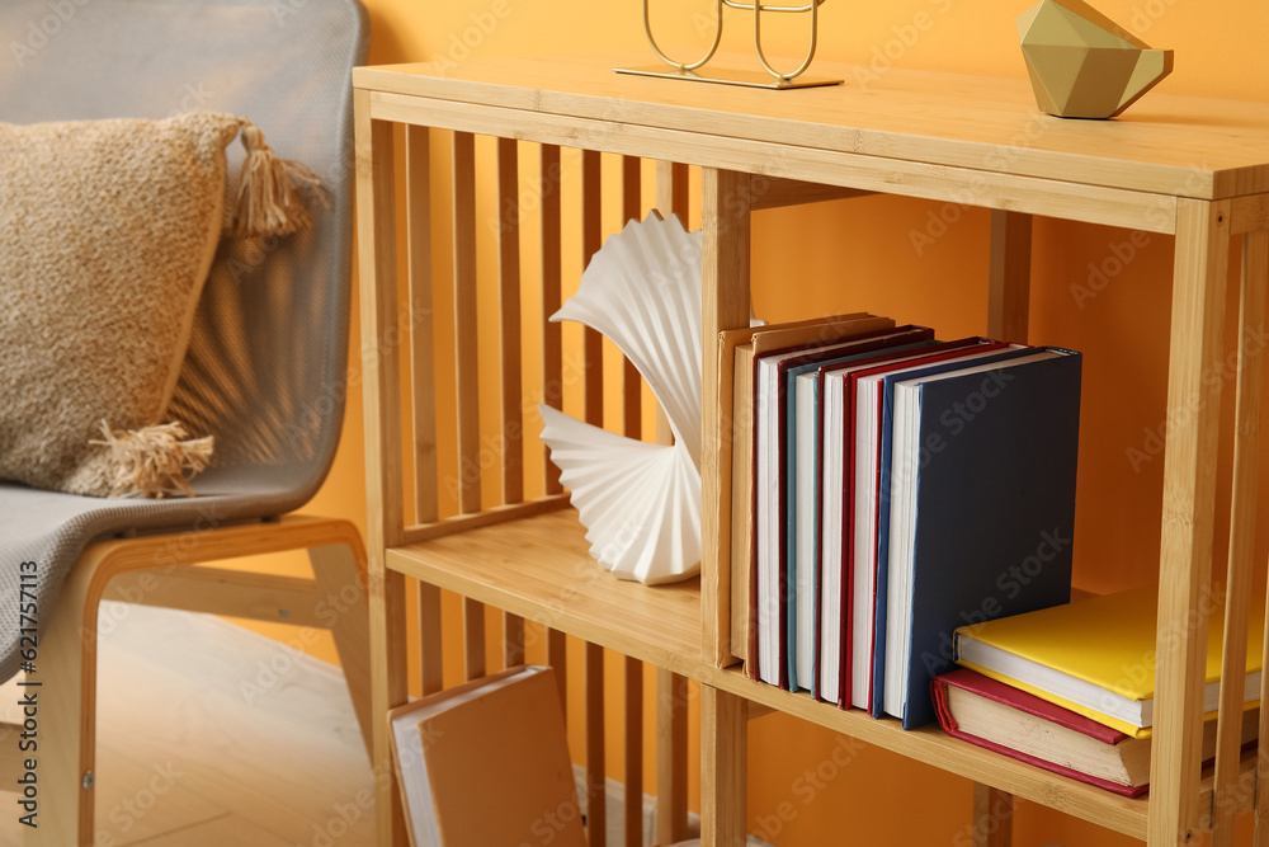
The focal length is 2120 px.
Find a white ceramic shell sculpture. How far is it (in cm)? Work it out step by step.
Position in the image: (665, 356)
Opposite edges: (635, 579), (650, 216)
Size in the image = √((650 - 635)² + (579 - 216)²) = 363 px
True size ≈ 25.4 cm
Depth = focal length · true size / size in the image = 2120 · 25.4 / 363 = 148.3 cm
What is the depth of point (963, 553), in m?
1.224
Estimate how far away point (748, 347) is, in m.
1.290
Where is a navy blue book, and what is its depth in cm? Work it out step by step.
Position in the image: (977, 508)
Opposite edges: (909, 725), (1023, 352)
Size in the image = √((1023 - 909)² + (725 - 352)²) = 390 px
True size ≈ 22.6 cm
Depth = focal length · true size / size in the image = 2120 · 22.6 / 390 = 122.9 cm
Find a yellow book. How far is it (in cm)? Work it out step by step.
Position in the image: (1098, 657)
Opposite edges: (956, 652), (1260, 659)
Size in the image = √((1260 - 956)² + (659 - 652)²) = 304 px
True size ≈ 17.2 cm
Depth = focal length · true size / size in the image = 2120 · 17.2 / 304 = 119.9 cm
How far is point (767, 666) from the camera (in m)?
1.307
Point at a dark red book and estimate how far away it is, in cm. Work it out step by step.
Position in the image: (1051, 732)
Opposite edges: (934, 704), (1251, 742)
Size in the image = √((1251 - 934)² + (742 - 704)²) = 319 px
True size ≈ 17.9 cm
Depth = focal length · true size / size in the image = 2120 · 17.9 / 319 = 119.0 cm
